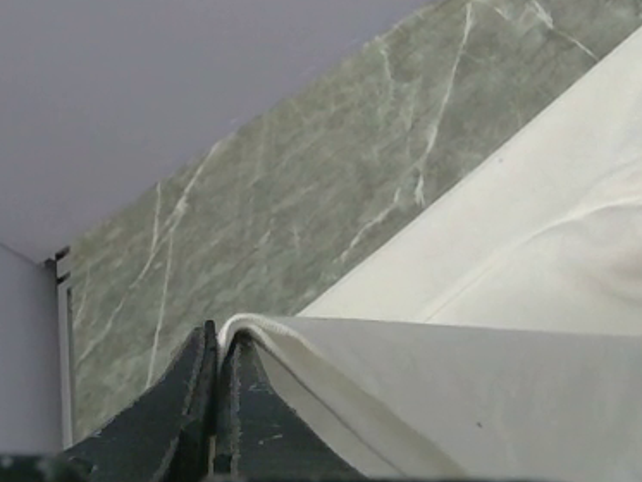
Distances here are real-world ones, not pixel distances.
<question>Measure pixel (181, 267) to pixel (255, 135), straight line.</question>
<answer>~0.126 meters.</answer>
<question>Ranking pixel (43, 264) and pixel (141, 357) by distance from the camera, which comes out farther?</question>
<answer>Pixel (43, 264).</answer>
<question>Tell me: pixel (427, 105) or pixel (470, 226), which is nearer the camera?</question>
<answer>Pixel (470, 226).</answer>
